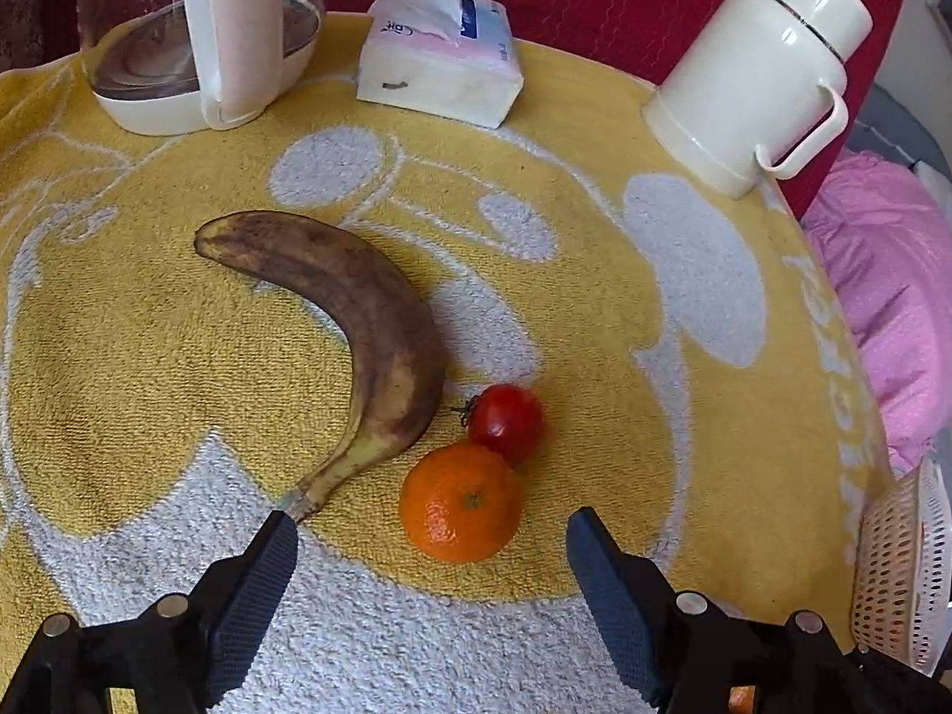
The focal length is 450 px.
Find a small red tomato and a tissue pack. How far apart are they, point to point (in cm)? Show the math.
Small red tomato: at (506, 418), depth ≈ 15.2 cm
Tissue pack: at (436, 60), depth ≈ 19.3 cm
Offset across the image ≈ 19.4 cm
Depth offset = 19.3 − 15.2 = 4.1 cm
Total distance = √(offset across the image² + depth offset²) = √(19.4² + 4.1²) = 19.8 cm
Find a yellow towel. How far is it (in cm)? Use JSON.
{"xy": [112, 370], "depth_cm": 13.9}
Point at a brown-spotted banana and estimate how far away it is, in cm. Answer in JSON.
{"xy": [357, 327], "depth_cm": 15.2}
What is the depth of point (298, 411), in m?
0.157
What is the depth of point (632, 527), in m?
0.173
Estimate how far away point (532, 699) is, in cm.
14.0
